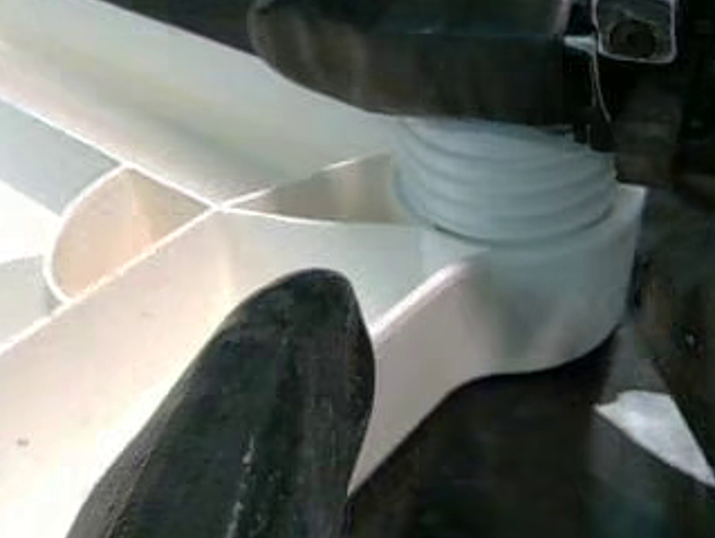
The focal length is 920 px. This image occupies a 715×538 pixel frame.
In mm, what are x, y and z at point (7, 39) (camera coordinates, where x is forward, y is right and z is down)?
(306, -116, -76)

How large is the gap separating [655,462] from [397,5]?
0.101 meters

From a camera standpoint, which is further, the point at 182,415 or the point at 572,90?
the point at 572,90

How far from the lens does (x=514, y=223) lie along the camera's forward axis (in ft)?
0.552

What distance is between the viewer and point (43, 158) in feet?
0.760

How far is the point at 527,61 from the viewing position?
0.124 m

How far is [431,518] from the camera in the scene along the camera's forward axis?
17.2 cm

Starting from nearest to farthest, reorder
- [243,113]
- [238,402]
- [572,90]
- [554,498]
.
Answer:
[238,402] < [572,90] < [554,498] < [243,113]

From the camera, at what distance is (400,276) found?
0.585 feet

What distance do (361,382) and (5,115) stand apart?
173mm

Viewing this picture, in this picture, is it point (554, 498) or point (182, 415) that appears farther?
point (554, 498)

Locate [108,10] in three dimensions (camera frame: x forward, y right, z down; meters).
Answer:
(0.258, -0.070, -0.073)

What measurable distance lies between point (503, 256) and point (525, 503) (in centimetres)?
4.6

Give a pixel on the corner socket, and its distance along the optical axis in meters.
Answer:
(518, 234), 0.170 meters

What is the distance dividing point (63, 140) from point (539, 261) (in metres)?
0.118

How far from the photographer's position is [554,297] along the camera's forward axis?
0.180 meters

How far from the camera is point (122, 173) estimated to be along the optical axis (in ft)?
0.678

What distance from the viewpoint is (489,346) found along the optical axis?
7.34 inches
